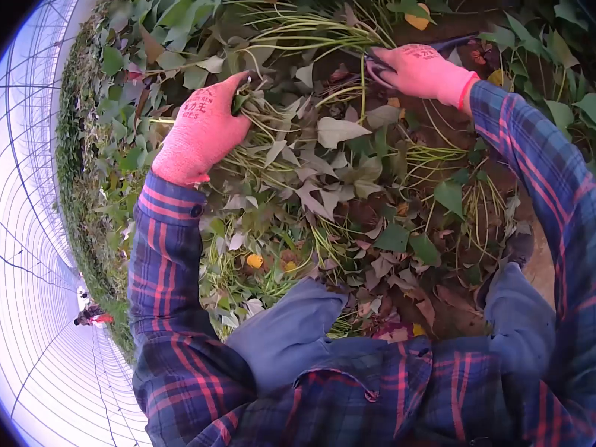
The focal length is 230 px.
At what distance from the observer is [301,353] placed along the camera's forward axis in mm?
271

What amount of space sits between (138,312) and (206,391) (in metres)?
0.12

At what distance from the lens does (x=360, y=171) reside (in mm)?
307

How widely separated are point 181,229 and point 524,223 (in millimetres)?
576

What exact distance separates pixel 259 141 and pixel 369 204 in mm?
302

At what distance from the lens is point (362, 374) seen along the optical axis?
0.19 metres

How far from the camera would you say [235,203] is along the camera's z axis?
1.571 feet

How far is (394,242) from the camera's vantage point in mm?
454

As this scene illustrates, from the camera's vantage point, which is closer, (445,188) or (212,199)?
(445,188)

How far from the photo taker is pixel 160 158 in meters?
0.20

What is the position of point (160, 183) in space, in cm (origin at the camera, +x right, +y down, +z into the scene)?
(-13.4, -4.0, 19.3)

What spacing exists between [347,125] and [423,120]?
0.576ft

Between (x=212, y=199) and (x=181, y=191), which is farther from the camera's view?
(x=212, y=199)

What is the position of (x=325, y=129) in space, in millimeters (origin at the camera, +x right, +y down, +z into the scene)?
(35, -125, 288)

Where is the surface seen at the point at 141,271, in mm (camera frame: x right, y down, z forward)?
(-176, 51, 210)

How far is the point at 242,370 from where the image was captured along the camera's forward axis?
0.22 meters

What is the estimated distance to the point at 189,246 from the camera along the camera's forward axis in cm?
23.6

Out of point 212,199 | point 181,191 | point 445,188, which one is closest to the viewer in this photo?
point 181,191

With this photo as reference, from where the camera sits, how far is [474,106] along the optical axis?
17.7 centimetres

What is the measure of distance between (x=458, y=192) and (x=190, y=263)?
37.9 centimetres

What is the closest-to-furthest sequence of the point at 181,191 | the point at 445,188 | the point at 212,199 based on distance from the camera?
1. the point at 181,191
2. the point at 445,188
3. the point at 212,199

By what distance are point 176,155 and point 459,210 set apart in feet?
1.21
